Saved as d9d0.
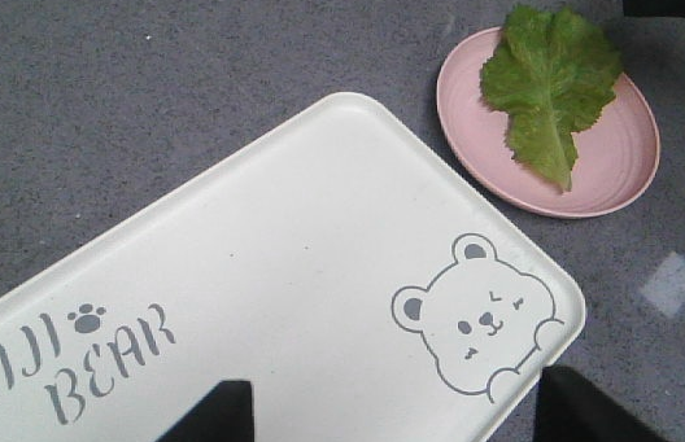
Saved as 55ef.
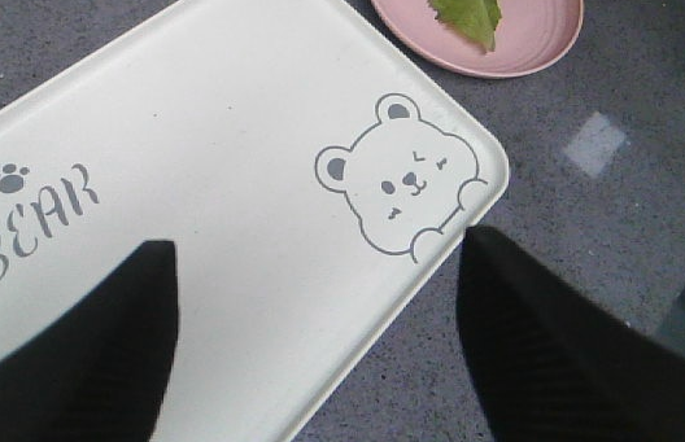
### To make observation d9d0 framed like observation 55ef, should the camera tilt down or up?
down

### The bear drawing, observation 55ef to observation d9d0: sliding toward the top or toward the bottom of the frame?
toward the bottom

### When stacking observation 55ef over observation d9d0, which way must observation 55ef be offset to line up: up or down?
down

